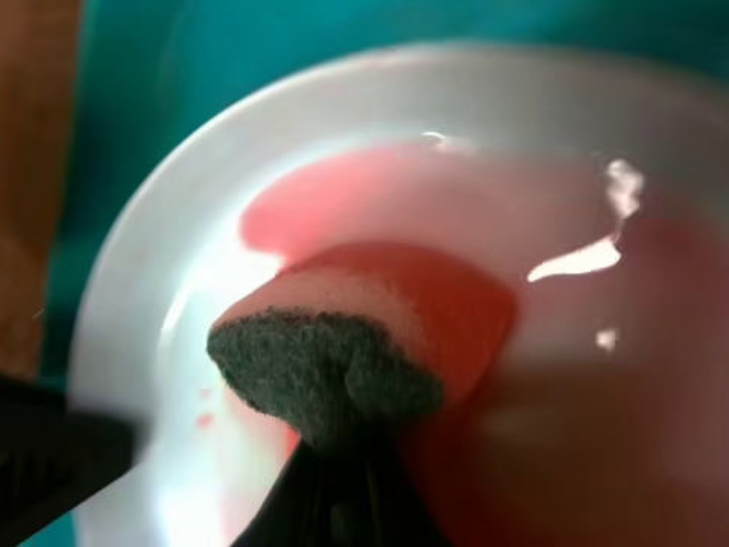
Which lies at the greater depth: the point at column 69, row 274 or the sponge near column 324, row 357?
The point at column 69, row 274 is farther.
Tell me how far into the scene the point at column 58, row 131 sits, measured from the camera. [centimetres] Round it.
Depth: 16 centimetres.
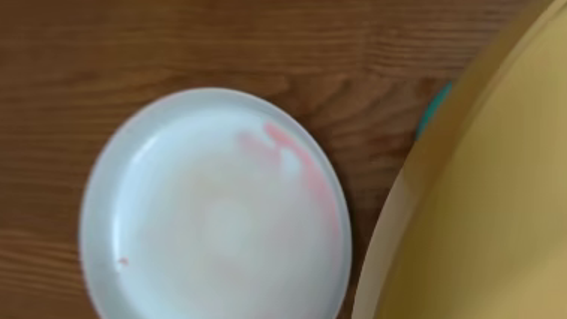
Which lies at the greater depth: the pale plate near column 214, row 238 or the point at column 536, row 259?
The pale plate near column 214, row 238 is farther.
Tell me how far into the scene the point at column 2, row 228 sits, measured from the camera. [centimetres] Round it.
Depth: 40 centimetres.
